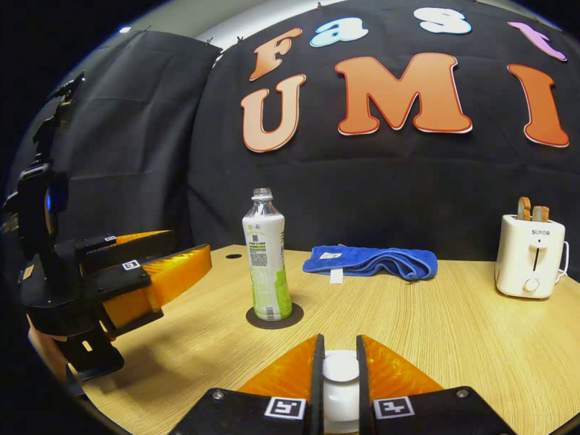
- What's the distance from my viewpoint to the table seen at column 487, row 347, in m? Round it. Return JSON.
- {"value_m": 0.15}
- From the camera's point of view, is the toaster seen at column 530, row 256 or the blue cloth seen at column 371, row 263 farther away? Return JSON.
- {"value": "blue cloth"}
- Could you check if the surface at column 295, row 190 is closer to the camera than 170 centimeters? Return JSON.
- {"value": true}
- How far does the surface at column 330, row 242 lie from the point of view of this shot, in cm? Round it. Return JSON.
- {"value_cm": 68}
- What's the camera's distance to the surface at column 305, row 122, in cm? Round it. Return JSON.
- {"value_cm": 67}
